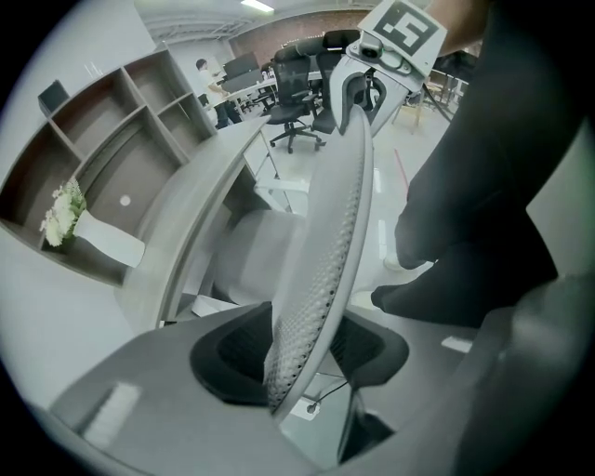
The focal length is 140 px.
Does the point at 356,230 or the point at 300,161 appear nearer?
the point at 356,230

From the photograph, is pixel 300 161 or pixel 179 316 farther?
pixel 300 161

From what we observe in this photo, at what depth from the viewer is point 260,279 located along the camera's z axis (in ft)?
1.780

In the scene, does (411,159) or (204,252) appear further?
(411,159)

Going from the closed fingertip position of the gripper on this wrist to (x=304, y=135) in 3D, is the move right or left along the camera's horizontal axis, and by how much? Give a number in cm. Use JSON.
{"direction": "right", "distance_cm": 8.8}

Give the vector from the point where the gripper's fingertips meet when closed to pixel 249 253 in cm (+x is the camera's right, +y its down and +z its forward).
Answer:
(-22.1, 2.1, 49.8)

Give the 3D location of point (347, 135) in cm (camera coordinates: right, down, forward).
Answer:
(6.8, -13.8, 15.9)

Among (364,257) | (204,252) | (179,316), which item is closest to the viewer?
(179,316)

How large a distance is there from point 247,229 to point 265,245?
5.78 inches

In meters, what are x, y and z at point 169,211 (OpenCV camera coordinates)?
(-0.437, -0.087, 0.379)

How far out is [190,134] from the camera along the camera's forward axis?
1.910 ft

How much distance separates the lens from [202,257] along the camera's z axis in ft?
2.422

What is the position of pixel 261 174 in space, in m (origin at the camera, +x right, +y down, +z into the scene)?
(-0.183, -0.326, 0.680)

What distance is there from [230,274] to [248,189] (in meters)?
0.442

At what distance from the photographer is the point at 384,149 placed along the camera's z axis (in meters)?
1.334

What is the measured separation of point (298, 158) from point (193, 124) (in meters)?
1.157

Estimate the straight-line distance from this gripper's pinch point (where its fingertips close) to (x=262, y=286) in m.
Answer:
0.464

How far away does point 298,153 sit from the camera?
1.551m

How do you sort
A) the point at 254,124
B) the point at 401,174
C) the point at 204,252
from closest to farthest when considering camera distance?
the point at 254,124, the point at 204,252, the point at 401,174

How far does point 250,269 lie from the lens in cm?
57.1

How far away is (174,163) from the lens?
1.776 feet

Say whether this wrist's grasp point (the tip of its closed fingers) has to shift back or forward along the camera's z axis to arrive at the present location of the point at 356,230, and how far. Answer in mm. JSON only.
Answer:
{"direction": "back", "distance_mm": 30}

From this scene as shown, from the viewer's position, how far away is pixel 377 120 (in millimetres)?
145

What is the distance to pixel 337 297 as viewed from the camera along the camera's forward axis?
0.067 meters

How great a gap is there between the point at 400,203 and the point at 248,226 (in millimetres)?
1187

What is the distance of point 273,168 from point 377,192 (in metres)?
0.901

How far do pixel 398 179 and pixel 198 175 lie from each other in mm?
1533
